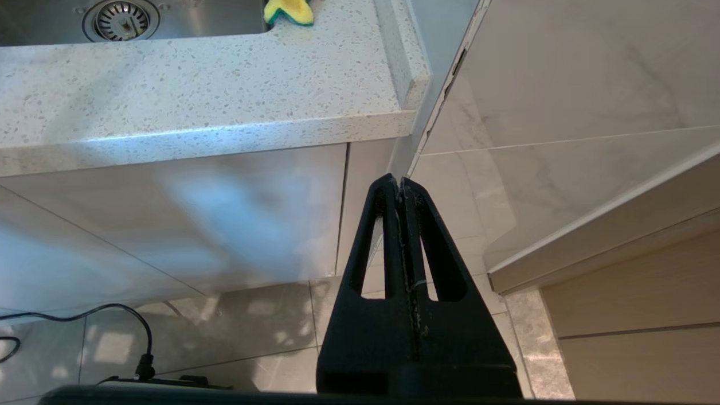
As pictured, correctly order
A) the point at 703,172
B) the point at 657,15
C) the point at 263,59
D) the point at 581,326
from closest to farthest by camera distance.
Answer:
the point at 657,15 < the point at 263,59 < the point at 703,172 < the point at 581,326

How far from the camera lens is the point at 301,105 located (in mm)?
309

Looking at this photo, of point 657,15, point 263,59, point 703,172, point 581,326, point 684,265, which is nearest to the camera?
point 657,15

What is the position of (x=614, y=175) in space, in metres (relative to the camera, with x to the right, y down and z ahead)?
(0.336, -0.036, 0.483)

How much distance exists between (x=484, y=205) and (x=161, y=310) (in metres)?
0.896

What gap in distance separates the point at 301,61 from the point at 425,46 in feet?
0.360

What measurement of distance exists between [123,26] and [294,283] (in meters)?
0.800

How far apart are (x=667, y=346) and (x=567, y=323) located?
0.262 m

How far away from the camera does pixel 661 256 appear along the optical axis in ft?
2.300

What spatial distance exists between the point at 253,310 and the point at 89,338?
16.81 inches

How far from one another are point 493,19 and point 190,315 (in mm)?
1030

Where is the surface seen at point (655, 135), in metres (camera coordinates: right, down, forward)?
(0.318, -0.072, 0.392)

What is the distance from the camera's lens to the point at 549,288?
1027mm

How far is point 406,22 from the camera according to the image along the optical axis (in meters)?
0.298

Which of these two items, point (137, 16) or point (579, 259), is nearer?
point (137, 16)

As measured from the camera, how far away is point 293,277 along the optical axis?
0.958 m

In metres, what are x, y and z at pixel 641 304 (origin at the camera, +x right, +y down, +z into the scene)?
(0.600, 0.217, 0.777)

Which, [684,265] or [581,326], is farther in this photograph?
[581,326]

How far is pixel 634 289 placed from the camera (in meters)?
0.781

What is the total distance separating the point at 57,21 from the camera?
1.052ft

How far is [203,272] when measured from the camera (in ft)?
2.557

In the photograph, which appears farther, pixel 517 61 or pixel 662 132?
pixel 662 132

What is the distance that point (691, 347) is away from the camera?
2.304 feet
